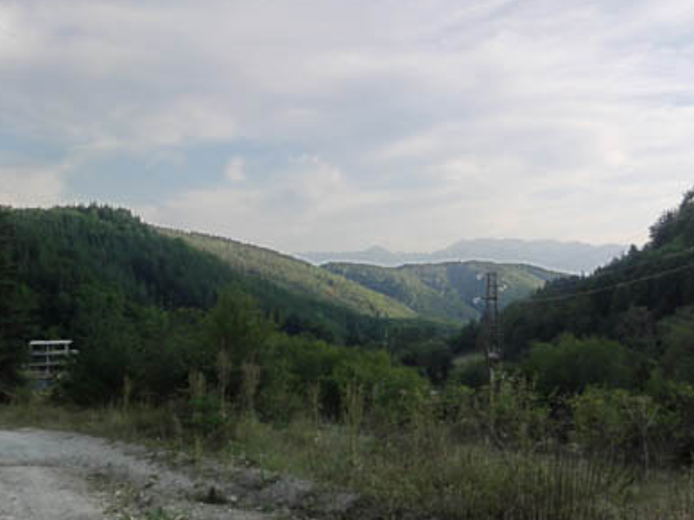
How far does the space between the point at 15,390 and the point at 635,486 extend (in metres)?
42.1

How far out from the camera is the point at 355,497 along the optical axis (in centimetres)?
737

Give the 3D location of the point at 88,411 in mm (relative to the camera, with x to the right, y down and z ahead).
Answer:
(-7565, 4514, 21128)

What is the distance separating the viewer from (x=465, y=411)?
23.8 ft

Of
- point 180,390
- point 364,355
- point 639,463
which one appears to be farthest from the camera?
point 364,355

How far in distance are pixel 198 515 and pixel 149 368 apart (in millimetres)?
11652

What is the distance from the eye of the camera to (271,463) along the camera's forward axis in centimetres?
996

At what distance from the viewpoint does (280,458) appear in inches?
406

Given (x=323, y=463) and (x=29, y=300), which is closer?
(x=323, y=463)

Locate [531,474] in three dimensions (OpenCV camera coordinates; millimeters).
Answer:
(1626, 1881, 5845)

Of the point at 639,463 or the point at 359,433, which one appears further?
the point at 359,433

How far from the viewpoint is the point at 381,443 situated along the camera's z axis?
27.6ft

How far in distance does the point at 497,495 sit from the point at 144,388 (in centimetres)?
1454

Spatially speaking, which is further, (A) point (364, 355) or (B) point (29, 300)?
(B) point (29, 300)

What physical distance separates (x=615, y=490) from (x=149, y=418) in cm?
1208

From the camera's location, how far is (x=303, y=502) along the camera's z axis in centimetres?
766

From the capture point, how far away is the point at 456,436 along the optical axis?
7263 millimetres

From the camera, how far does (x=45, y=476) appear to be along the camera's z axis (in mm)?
10468

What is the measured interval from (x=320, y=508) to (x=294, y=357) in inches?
987

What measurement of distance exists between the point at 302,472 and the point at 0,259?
4103 cm

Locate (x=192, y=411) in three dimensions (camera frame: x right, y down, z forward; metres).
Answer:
(-2.84, 2.85, 13.17)

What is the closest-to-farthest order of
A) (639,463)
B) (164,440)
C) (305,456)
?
(639,463) < (305,456) < (164,440)

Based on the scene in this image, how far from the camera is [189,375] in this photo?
15.4 metres
